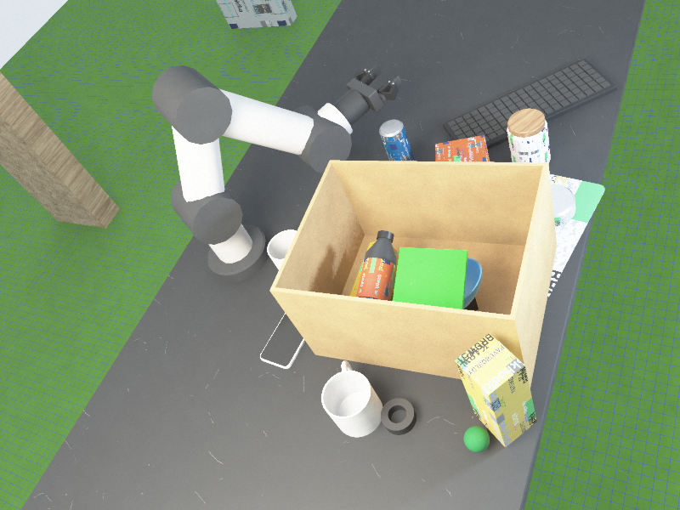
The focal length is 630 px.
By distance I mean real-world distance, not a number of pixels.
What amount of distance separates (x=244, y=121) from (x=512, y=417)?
28.09 inches

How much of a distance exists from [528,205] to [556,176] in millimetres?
221

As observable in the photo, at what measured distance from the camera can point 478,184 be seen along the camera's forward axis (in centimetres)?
110.7

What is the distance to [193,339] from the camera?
133.1cm

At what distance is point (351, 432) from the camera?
41.86 inches

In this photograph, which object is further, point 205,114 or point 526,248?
point 205,114

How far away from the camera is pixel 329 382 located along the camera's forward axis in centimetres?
107.0

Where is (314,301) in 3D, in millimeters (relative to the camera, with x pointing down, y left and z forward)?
(75, 41, 1023)

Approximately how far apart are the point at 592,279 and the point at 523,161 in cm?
105.4

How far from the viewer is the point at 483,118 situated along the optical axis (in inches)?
56.42

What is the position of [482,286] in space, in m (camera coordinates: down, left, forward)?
(0.058, -0.266, 1.178)

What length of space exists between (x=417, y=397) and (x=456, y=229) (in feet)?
1.12

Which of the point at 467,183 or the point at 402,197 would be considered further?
the point at 402,197

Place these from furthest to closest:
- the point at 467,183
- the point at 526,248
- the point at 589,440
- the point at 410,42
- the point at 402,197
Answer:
the point at 589,440
the point at 410,42
the point at 402,197
the point at 467,183
the point at 526,248

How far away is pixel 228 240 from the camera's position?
133.3 centimetres

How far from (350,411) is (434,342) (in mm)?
216

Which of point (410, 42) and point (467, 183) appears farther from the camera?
point (410, 42)

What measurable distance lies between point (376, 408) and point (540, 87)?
2.746 feet

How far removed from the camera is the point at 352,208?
4.222ft

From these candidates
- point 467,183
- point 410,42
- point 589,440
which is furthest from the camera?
point 589,440

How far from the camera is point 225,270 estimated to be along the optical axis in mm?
1375

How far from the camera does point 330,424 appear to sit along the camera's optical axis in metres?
1.11

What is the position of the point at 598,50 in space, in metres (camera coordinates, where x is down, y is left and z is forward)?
(-0.477, -0.604, 1.474)
